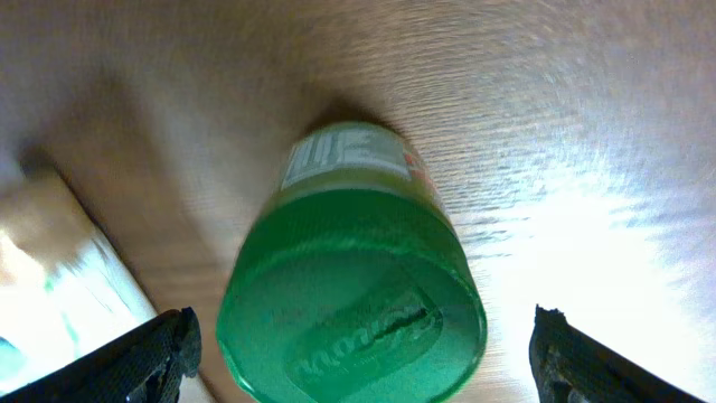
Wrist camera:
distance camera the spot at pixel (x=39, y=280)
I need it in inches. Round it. 5 in or so.
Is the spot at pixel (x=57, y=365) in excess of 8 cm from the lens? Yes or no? Yes.
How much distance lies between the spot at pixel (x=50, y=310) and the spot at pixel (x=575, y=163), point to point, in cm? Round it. That's roughly 22 cm.
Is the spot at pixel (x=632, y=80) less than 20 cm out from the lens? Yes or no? Yes.
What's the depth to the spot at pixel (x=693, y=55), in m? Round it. Somewhere near 0.14 m.
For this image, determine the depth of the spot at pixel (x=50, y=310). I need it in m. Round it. Roughly 0.14 m.
